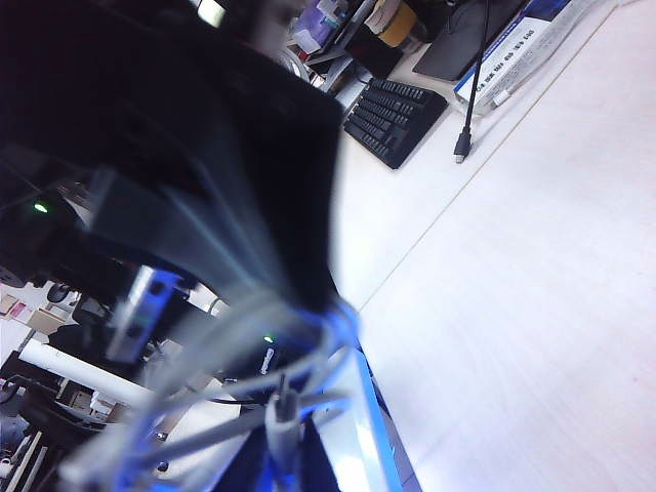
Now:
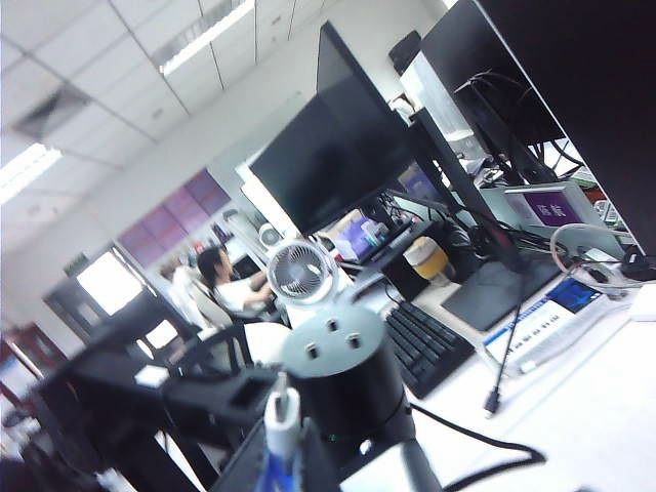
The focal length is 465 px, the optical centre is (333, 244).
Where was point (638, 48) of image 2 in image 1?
out of view
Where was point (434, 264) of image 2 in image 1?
[400, 26]
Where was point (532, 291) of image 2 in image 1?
[507, 19]
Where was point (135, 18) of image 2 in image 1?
out of view
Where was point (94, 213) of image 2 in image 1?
hidden
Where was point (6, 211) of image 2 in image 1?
out of view
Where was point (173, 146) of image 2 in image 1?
out of view
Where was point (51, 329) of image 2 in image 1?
hidden
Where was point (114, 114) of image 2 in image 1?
out of view
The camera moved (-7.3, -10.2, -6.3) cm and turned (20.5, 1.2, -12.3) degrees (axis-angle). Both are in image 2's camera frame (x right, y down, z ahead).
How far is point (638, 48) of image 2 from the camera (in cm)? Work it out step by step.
In image 1: out of view, so can't triangulate
Depth by eye ≈ 28.7 cm
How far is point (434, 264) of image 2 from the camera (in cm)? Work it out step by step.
In image 1: (400, 26)
Lens distortion: small
Without the rotation = (400, 26) rotated by (-20.5, -1.2, 12.3) degrees = (409, 222)
Parallax in y = 222 - 264 = -42 px
Pixels from centre = 222 - 244 = -22 px
Depth = (focal length * move down - pixels from centre * move ahead) / parallax = (465 * (-10.2) - (-22) * (-6.3)) / (-42) = (-4743 - 138.6) / (-42) = -4881.6 / (-42) = 116.2 cm
